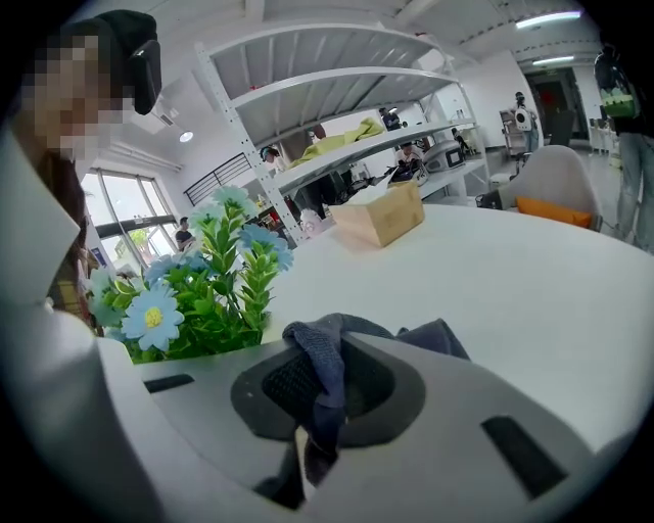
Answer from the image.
Prompt: Estimate the distance from the camera to the tan box at pixel column 380, row 221.
Response: 24.8cm from the camera.

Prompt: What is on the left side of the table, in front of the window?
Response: Blue flowers with green leaves

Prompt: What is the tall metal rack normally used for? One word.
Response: Storage

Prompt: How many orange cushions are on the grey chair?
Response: There is one orange cushion on the grey chair.

Prompt: Quick check: how far is the point at column 388, row 226 from the point at column 399, row 317?
Response: About 16.1cm, straight-line.

Prompt: Checking: how far is the point at column 332, row 227 from the tan box at pixel column 380, row 221?
Response: It comes to 30.9cm.

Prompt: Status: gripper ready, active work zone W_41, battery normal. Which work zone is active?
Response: The active work zone is W_41.

